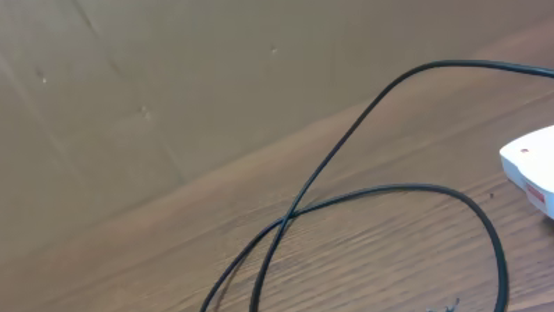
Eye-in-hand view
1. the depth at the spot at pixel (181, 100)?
The spot at pixel (181, 100) sits about 612 millimetres away.
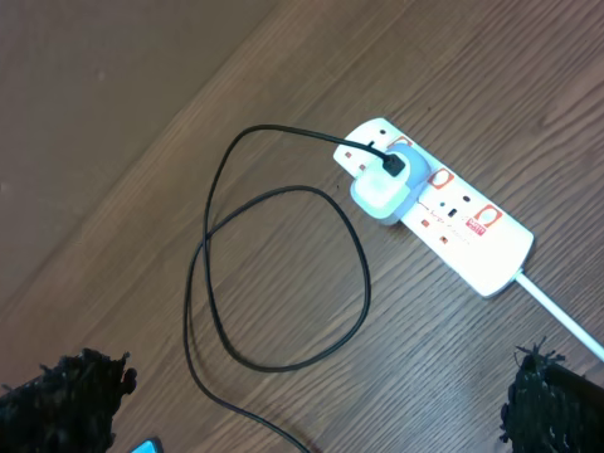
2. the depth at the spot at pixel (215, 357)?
The spot at pixel (215, 357) sits about 457 millimetres away.
